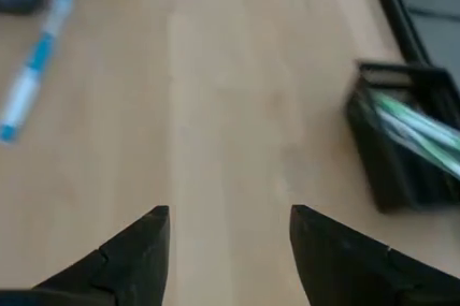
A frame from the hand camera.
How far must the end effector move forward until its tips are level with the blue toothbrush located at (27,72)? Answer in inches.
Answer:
9 inches
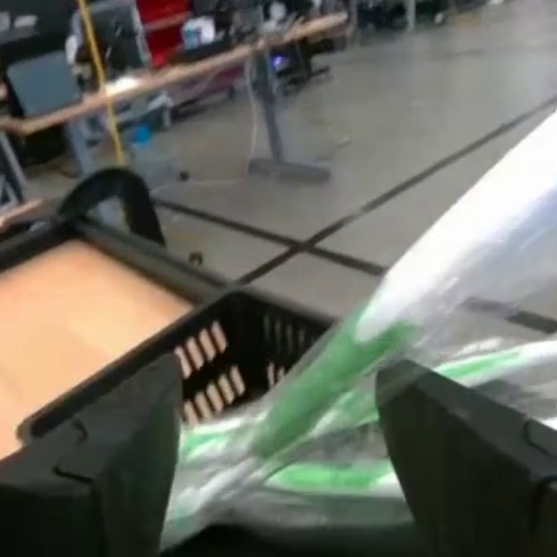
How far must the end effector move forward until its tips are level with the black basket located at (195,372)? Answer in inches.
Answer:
4 inches
